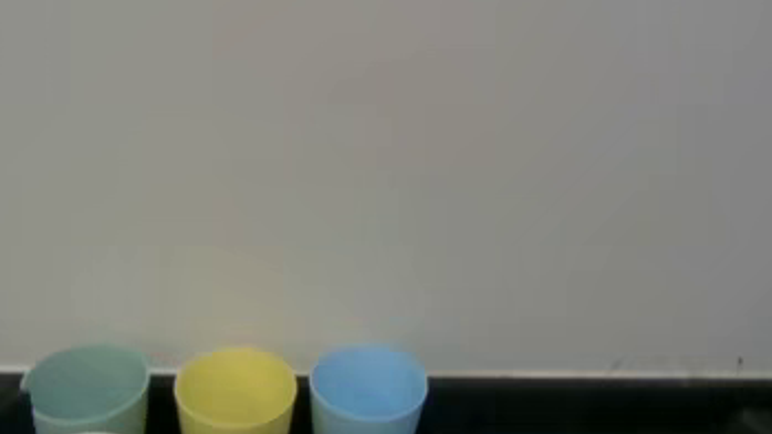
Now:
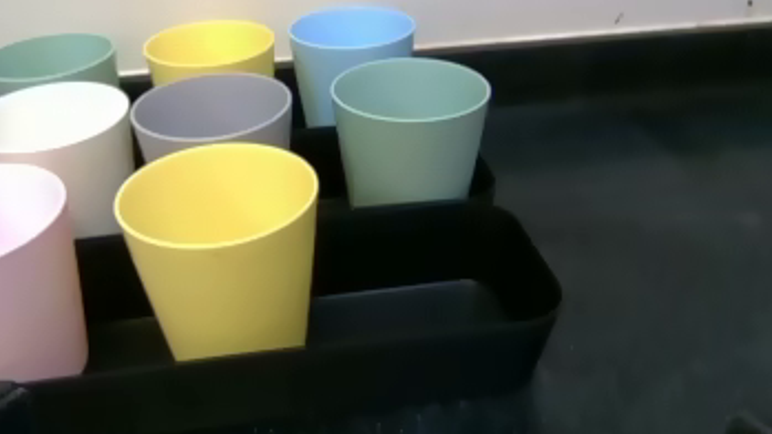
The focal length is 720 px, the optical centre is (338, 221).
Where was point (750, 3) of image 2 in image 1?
[740, 360]
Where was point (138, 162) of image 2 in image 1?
out of view
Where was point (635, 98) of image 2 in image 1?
out of view
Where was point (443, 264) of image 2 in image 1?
out of view
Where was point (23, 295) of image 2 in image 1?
out of view
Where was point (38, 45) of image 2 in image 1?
[77, 361]
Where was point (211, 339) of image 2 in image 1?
out of view
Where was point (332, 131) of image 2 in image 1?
out of view
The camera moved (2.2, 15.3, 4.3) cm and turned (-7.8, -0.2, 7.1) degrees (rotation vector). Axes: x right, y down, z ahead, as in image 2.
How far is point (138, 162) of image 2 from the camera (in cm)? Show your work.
In image 1: out of view, so can't triangulate
Estimated depth ~ 36.2 cm
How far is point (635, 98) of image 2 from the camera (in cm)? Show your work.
In image 1: out of view, so can't triangulate
Estimated depth ~ 53.4 cm
